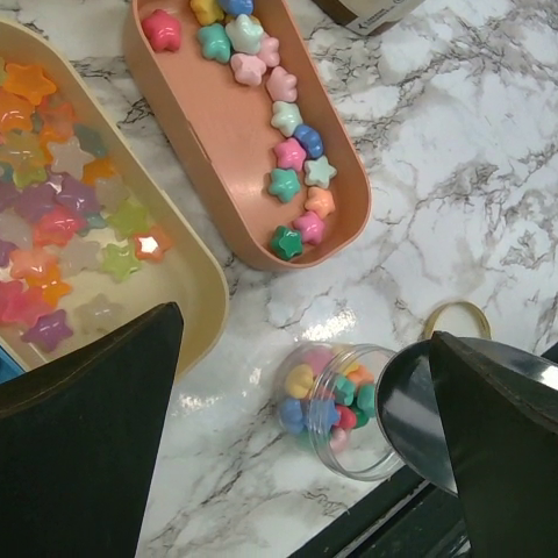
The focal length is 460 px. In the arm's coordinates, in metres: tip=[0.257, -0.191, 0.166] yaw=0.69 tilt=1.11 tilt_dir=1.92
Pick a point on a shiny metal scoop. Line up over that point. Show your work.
Shiny metal scoop: pixel (409, 423)
Where the gripper would land: (187, 343)
Error right in the image ≈ 0.030 m
Error up in the image ≈ -0.026 m
Image right, in the arm's axes = (cos(yaw), sin(yaw)) = (cos(0.69), sin(0.69)) = (0.771, 0.637)
Image up, in the arm's axes = (-sin(yaw), cos(yaw)) = (-0.637, 0.771)
Move = error right * image right + error up * image up = 0.030 * (0.771, 0.637) + (-0.026) * (-0.637, 0.771) = (0.040, -0.001) m
Goal = tip + move = (0.257, -0.191) + (0.040, -0.001) = (0.297, -0.192) m
Distance to move = sqrt(0.040^2 + (-0.001)^2) = 0.040 m
Lined up to begin with (within 0.02 m)? 0.040 >= 0.02, so no
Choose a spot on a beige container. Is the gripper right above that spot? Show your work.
Beige container: pixel (187, 278)
Where the gripper would land: (187, 343)
Error right in the image ≈ 0.005 m
Error up in the image ≈ 0.040 m
Image right, in the arm's axes = (cos(yaw), sin(yaw)) = (cos(0.69), sin(0.69)) = (0.771, 0.637)
Image up, in the arm's axes = (-sin(yaw), cos(yaw)) = (-0.637, 0.771)
Move = error right * image right + error up * image up = 0.005 * (0.771, 0.637) + 0.040 * (-0.637, 0.771) = (-0.022, 0.034) m
Goal = tip + move = (0.257, -0.191) + (-0.022, 0.034) = (0.235, -0.157) m
Distance to move = sqrt((-0.022)^2 + 0.034^2) = 0.040 m
Lined up (within 0.02 m)? 0.040 >= 0.02, so no
